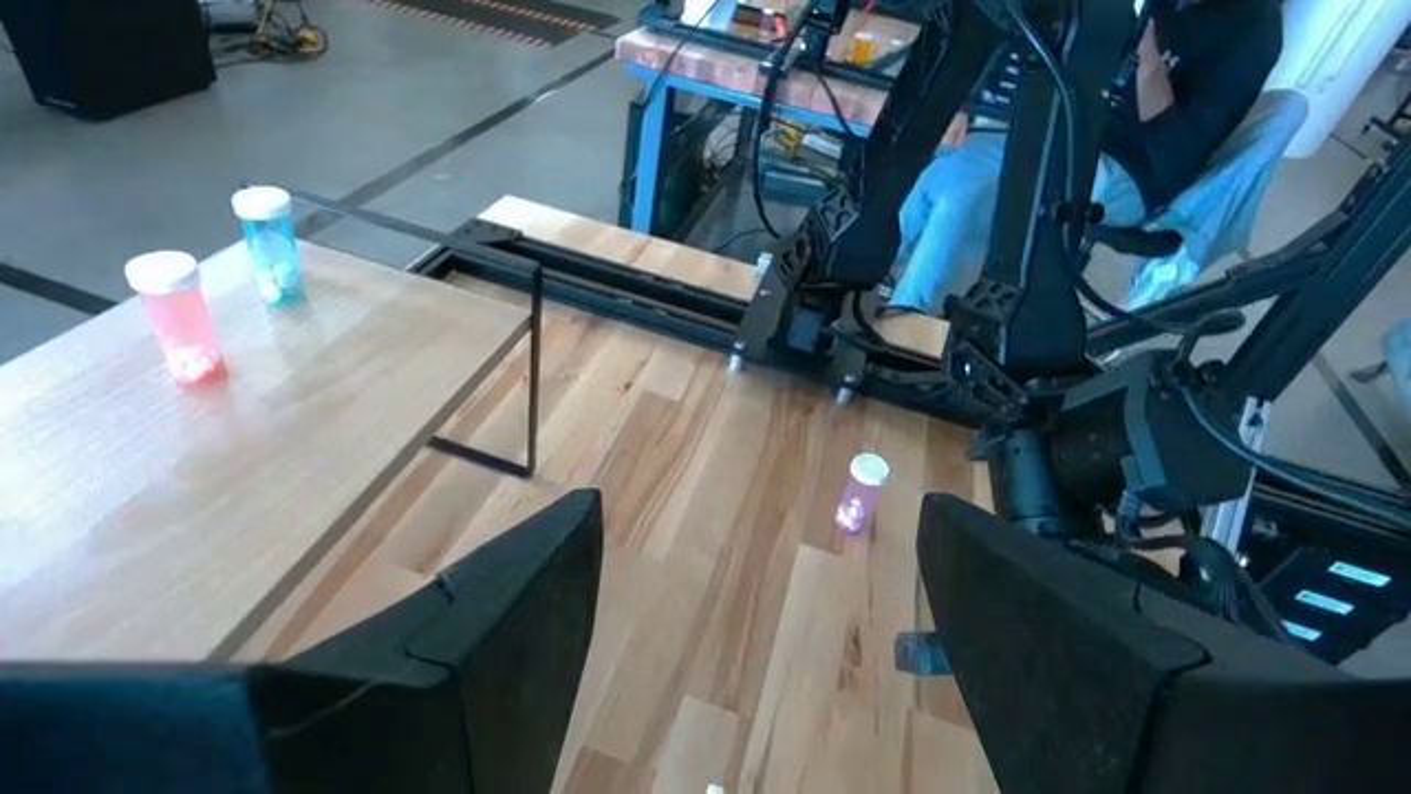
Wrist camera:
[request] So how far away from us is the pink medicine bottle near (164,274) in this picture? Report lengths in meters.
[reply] 0.320 meters
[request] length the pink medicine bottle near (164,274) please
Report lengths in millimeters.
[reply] 68 millimeters
